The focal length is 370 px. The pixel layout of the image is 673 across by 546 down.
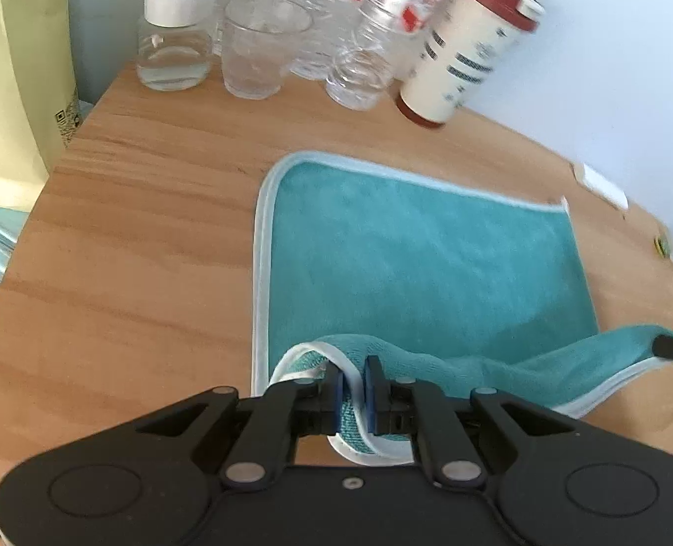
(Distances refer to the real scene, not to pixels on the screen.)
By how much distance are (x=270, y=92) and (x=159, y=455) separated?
34.7cm

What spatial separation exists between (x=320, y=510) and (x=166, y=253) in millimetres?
233

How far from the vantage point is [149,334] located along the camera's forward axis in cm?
22.0

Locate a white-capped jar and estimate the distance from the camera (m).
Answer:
(176, 34), 0.256 m

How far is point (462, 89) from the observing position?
1.106 ft

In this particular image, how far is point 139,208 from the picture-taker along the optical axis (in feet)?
0.83

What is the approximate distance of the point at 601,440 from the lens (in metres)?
0.06

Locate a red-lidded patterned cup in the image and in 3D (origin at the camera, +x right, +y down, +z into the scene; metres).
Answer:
[468,44], at (0.121, -0.215, 0.286)

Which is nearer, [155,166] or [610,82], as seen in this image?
[155,166]

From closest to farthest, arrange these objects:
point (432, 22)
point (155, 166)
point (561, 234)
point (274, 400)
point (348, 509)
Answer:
point (348, 509)
point (274, 400)
point (155, 166)
point (432, 22)
point (561, 234)

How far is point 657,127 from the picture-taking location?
373 millimetres

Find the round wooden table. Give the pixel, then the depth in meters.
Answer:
(147, 232), 0.247 meters

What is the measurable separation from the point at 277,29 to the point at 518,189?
1.058 ft

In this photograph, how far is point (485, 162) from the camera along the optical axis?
405mm

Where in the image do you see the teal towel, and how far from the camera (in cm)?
(419,257), 30.8 cm

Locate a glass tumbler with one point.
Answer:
(261,54)

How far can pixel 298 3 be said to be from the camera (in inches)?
11.68

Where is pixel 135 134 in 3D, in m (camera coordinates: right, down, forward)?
(-0.176, -0.121, 0.276)

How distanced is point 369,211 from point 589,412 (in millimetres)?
303

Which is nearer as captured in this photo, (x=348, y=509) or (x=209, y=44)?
(x=348, y=509)

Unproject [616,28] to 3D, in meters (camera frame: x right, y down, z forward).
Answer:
(0.323, -0.291, 0.271)

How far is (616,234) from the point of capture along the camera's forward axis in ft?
1.49
